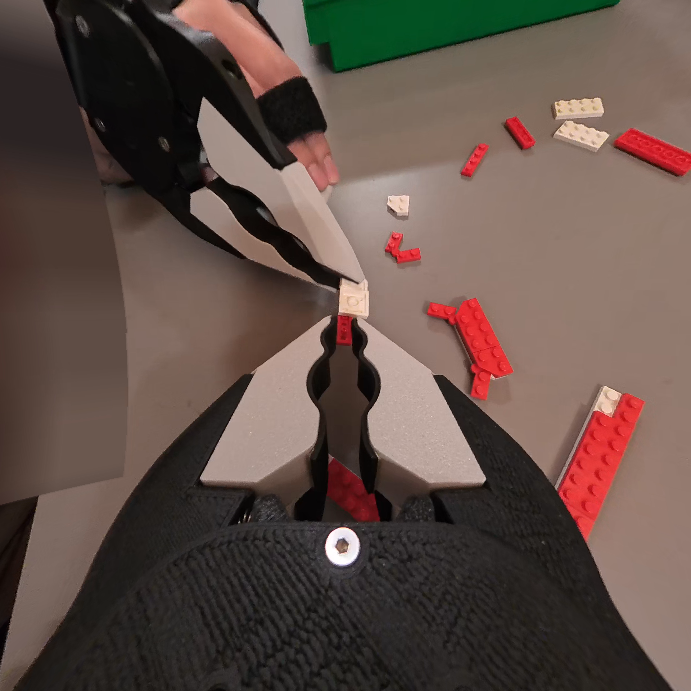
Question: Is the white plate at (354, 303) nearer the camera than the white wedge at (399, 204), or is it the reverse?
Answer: The white plate is closer to the camera.

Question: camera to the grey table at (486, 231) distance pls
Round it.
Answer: Approximately 20 cm.

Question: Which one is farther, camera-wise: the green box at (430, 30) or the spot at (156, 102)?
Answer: Probably the green box at (430, 30).

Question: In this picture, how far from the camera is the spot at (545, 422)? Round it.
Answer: Approximately 15 cm.

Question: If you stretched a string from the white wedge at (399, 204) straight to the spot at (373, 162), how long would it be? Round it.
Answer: About 6 cm, straight-line.

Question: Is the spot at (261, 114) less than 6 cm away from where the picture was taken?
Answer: No.

